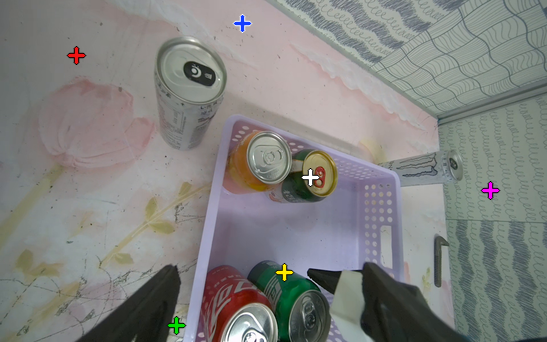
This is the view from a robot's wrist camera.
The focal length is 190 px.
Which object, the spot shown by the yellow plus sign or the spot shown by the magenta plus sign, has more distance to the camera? the spot shown by the magenta plus sign
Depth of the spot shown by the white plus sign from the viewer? about 232 millimetres
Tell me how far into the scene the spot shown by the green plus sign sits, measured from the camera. about 240 millimetres
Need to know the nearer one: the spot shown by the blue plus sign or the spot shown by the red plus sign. the spot shown by the red plus sign
